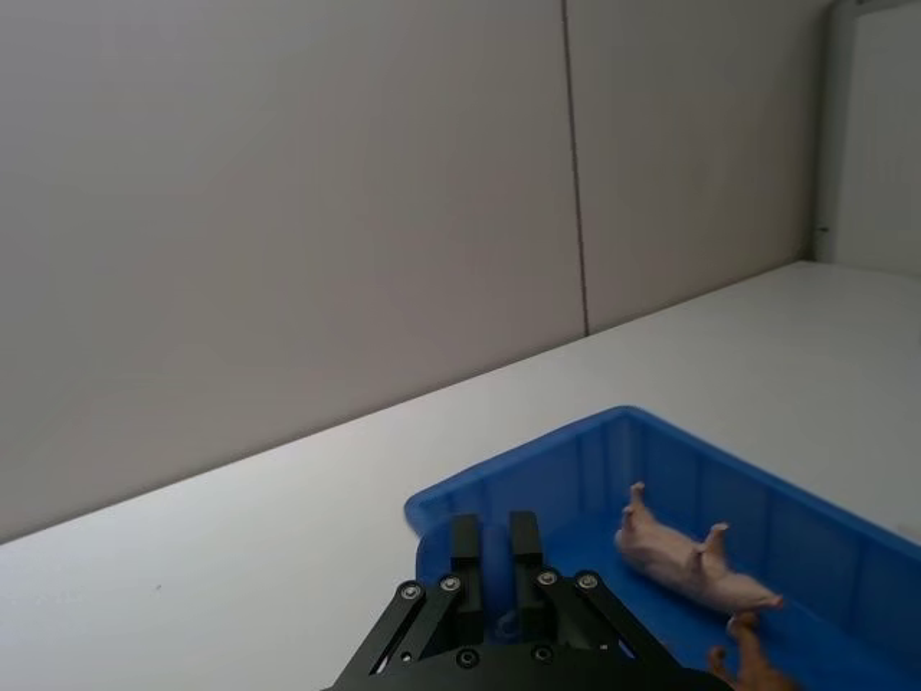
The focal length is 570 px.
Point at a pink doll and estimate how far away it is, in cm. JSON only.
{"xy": [684, 563], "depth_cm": 30.5}
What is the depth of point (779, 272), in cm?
82.9
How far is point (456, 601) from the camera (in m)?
0.147
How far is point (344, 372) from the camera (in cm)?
55.1
